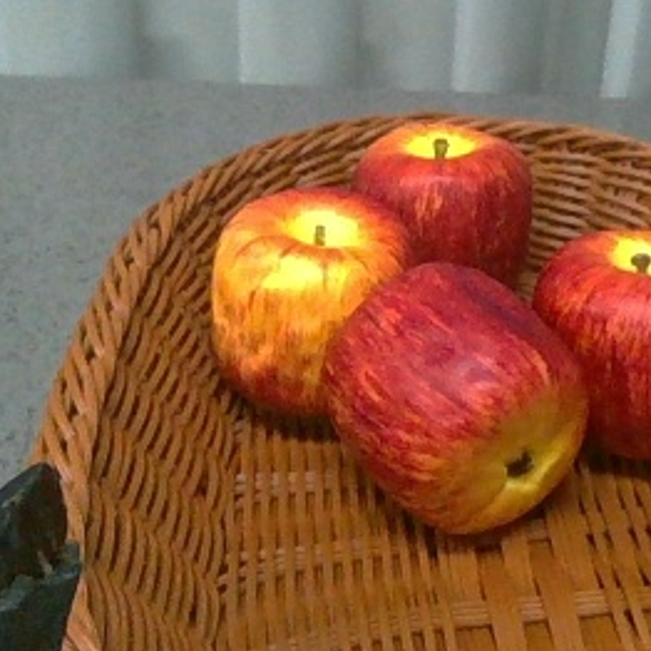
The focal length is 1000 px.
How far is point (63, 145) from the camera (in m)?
0.559
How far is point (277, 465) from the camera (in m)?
0.314
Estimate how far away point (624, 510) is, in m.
0.300
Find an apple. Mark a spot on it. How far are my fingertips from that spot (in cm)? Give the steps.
Where the fingertips would meet: pixel (462, 479), depth ≈ 10.2 cm
Apple: pixel (455, 393), depth ≈ 25.4 cm
Forward = object depth - fingertip depth = 25.4 - 10.2 = 15.2 cm
Right of the fingertips ≈ 1.2 cm
Down from the fingertips ≈ 1.0 cm
Total distance = √(forward² + right² + down²) = √(15.2² + 1.2² + 1.0²) = 15.3 cm
